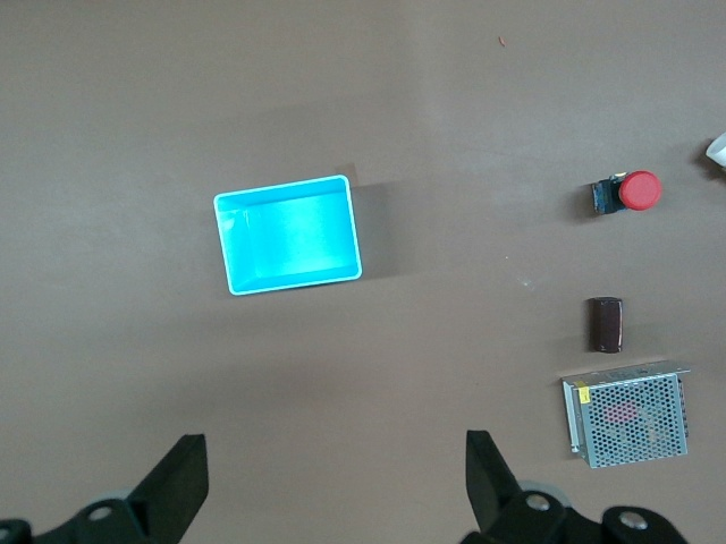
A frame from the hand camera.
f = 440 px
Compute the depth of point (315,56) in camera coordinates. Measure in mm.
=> Approximately 505 mm.
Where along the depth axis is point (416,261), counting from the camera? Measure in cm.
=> The depth is 52.5 cm.
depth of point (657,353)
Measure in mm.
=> It's roughly 521 mm from the lens.
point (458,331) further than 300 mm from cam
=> Yep.
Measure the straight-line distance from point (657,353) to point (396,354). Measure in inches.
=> I get 12.3 in.
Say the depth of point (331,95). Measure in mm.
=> 509 mm, roughly.
